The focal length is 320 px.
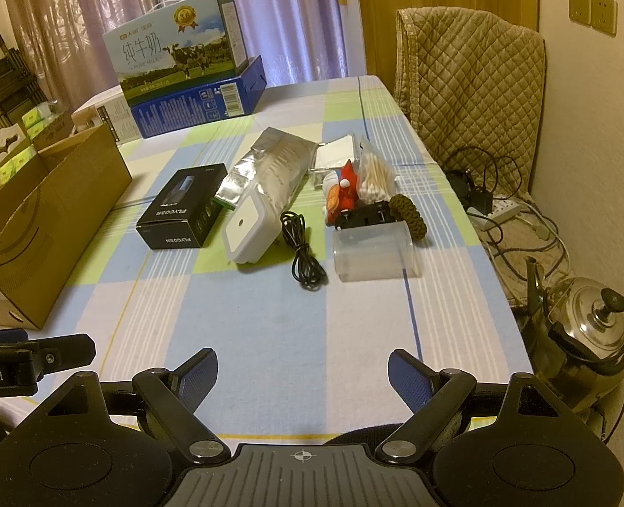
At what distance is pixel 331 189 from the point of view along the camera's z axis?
1.165ft

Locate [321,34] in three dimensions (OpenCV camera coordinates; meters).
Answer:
(0.051, -1.039, 1.311)

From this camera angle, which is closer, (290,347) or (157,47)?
(290,347)

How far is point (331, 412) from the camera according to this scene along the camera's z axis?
0.219 metres

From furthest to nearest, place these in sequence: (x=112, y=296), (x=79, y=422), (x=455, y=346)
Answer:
(x=112, y=296) > (x=455, y=346) > (x=79, y=422)

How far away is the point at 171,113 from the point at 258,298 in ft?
1.824

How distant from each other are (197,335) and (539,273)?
53.9 centimetres

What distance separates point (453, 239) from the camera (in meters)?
0.327

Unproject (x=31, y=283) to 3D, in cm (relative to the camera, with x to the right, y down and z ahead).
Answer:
(-35.3, 3.1, 30.0)

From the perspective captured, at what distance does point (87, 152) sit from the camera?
1.353 ft

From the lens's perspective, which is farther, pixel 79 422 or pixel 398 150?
pixel 398 150

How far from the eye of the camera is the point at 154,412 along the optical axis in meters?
0.066

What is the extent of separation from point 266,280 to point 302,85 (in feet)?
2.044

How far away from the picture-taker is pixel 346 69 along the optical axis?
4.728ft

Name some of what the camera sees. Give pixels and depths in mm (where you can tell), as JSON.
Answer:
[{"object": "braided cord", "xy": [409, 212]}, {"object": "silver foil pouch", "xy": [275, 168], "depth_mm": 405}, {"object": "coiled black cable", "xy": [303, 253]}, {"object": "clear plastic cylinder", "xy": [376, 253]}, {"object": "carton", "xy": [180, 64], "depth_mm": 563}]

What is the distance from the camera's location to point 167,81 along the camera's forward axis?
0.587m

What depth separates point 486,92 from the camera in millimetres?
689

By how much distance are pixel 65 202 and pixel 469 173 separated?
935 millimetres
